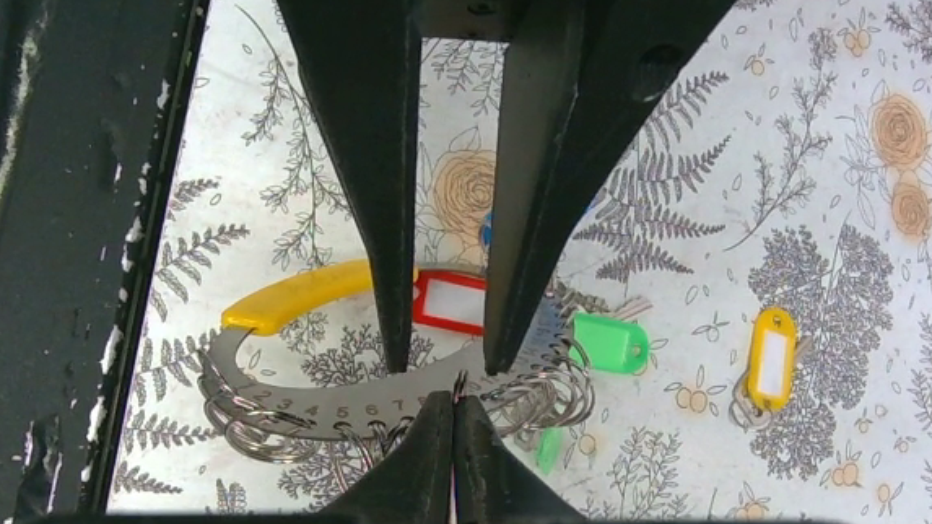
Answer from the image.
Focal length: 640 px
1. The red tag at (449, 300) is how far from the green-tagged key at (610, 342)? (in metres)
0.071 m
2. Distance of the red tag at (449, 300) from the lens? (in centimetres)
25.2 cm
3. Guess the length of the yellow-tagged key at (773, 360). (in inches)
1.9 in
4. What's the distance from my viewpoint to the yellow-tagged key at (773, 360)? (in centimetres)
29.3 cm
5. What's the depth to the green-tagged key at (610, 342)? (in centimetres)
26.8 cm
